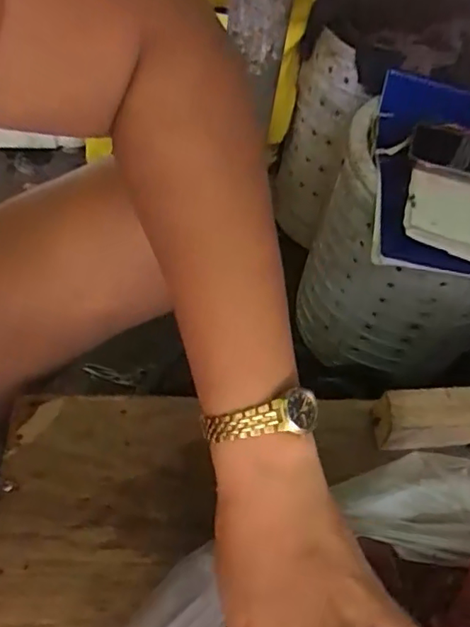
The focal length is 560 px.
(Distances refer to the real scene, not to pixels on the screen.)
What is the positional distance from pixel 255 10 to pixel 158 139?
0.336 m

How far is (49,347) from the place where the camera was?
48.0 cm

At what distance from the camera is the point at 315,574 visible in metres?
0.248

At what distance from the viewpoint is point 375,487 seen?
32.5 cm

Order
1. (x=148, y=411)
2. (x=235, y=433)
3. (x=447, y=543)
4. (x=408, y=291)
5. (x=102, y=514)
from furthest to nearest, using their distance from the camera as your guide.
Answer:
(x=408, y=291) > (x=148, y=411) > (x=102, y=514) > (x=447, y=543) > (x=235, y=433)

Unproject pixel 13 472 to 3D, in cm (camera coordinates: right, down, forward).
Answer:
(-16.4, 12.1, 40.5)

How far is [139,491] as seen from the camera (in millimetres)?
404

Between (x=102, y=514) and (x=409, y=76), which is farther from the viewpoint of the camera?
(x=409, y=76)

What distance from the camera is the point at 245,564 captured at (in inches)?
10.06

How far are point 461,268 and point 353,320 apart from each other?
208 millimetres

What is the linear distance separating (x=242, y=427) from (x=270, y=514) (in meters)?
0.044

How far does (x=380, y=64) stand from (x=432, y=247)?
0.979 feet

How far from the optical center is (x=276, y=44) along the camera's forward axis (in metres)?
0.568

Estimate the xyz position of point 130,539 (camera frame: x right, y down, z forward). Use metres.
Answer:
(-0.074, 0.164, 0.382)

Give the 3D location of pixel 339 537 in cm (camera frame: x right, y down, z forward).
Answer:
(5.2, 11.1, 26.0)

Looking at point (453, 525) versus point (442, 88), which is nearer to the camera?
point (453, 525)

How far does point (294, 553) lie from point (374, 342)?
0.556 metres

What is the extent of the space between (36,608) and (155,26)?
34.3 centimetres

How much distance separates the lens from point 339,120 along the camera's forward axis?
0.844 m

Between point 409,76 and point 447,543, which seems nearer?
point 447,543

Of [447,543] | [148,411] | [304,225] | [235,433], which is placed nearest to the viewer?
[235,433]

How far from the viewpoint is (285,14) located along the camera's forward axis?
0.546 meters

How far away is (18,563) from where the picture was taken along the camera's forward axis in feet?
1.192
